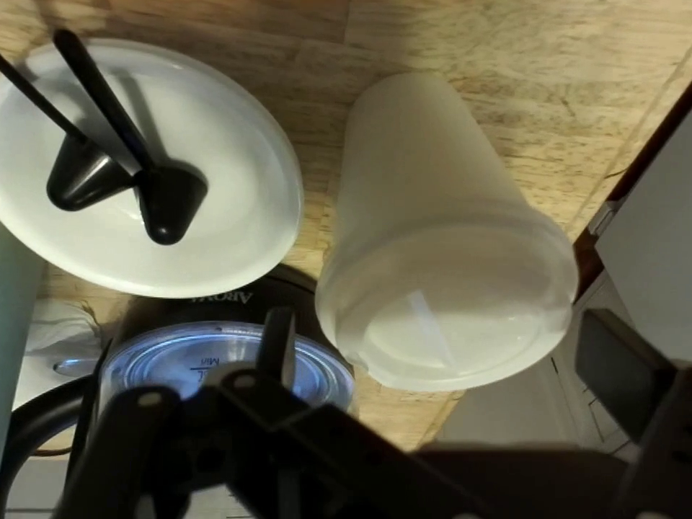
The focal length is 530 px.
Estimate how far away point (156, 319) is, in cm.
29.6
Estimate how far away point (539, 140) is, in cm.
27.2
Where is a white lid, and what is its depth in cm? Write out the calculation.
Location: (446, 303)
Opposite edges: (322, 328), (577, 280)
Apparent size = sqrt((577 - 322)^2 + (328 - 280)^2) = 259 px
True size: about 7.6 cm
Distance = focal length * true size / apparent size = 530 * 7.6 / 259 = 15.6 cm
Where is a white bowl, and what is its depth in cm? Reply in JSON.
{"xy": [196, 114], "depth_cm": 23.9}
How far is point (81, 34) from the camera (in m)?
0.22
